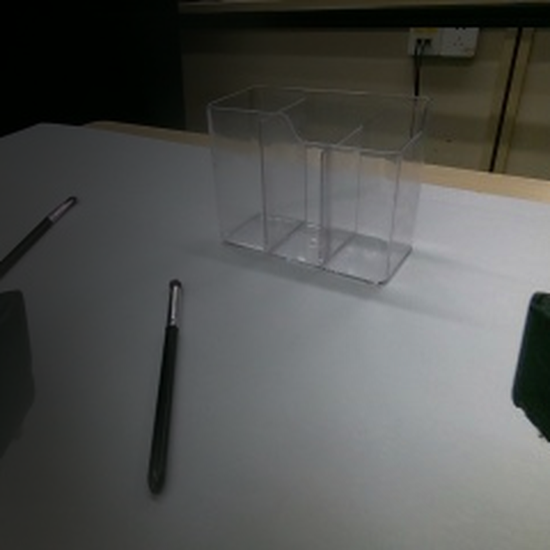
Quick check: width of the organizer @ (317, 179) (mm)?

The width across the organizer @ (317, 179) works out to 131 mm.

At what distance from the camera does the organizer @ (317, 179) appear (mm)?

The organizer @ (317, 179) lies at roughly 295 mm from the camera.

